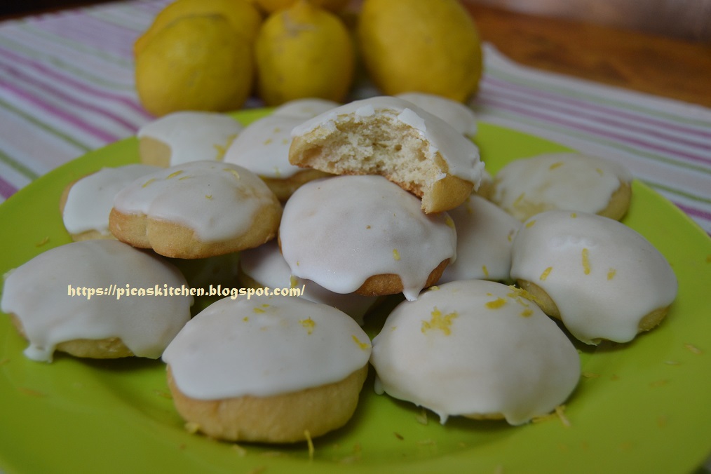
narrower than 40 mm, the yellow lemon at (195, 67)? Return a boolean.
false
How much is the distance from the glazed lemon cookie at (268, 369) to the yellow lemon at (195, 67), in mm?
roughly 208 mm
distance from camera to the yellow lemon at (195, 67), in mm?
roughly 398 mm
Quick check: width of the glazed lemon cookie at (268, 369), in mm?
roughly 55 mm
